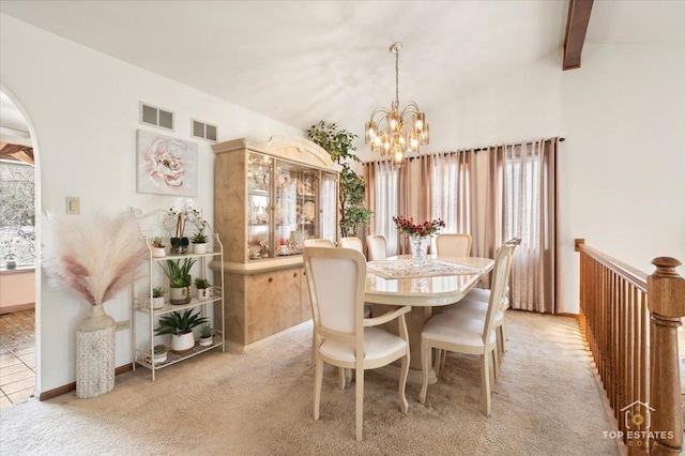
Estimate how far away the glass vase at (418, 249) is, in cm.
278.3
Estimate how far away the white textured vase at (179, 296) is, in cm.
262.5
